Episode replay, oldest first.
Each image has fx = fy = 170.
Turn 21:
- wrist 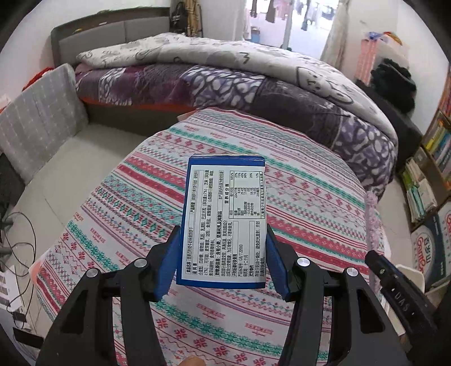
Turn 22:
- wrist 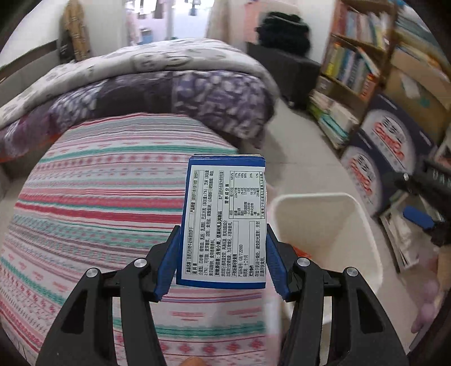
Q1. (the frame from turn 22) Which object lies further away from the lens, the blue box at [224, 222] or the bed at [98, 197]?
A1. The bed.

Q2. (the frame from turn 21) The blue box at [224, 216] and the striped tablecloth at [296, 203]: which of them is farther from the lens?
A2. The striped tablecloth.

